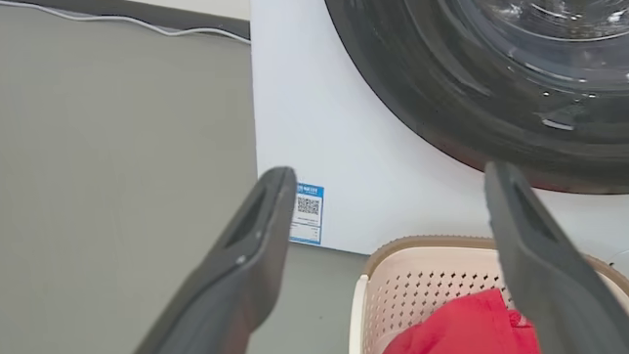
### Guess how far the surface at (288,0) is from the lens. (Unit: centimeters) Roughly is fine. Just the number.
47

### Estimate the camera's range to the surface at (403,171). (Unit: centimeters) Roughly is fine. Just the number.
57

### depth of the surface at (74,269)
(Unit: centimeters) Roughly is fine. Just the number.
71

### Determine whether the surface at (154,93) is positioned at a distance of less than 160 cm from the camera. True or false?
true

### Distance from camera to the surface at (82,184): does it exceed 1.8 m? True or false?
false

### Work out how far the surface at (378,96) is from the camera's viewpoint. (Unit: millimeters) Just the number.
469

